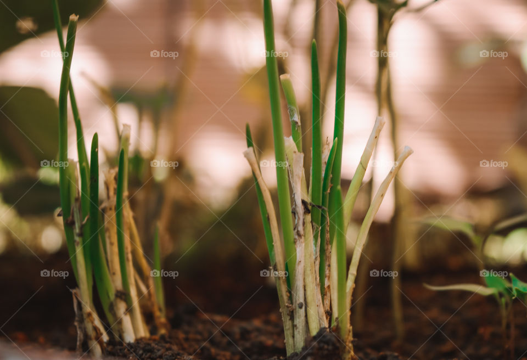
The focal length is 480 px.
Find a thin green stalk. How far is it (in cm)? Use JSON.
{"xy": [63, 142], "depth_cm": 25.5}
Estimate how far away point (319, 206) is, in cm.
24.3
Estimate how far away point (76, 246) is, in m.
0.274
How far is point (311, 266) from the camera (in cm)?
24.1
